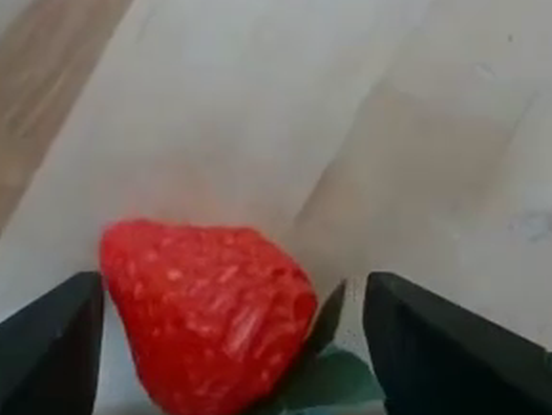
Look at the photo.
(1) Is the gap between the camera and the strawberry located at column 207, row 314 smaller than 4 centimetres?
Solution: no
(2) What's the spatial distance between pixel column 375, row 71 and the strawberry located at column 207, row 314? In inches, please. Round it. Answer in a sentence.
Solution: Going straight from pixel column 375, row 71 to the strawberry located at column 207, row 314 covers 2 inches.
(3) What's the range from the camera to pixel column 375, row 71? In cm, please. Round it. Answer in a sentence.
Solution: The depth of pixel column 375, row 71 is 11 centimetres.
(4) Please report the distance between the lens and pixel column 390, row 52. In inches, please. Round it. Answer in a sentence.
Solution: Along the camera's viewing axis, pixel column 390, row 52 is 4 inches out.
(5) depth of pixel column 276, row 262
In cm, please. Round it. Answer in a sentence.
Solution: The range from the camera to pixel column 276, row 262 is 10 centimetres.
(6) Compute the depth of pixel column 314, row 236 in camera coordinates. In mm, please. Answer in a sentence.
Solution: The camera sees pixel column 314, row 236 at a depth of 115 millimetres.
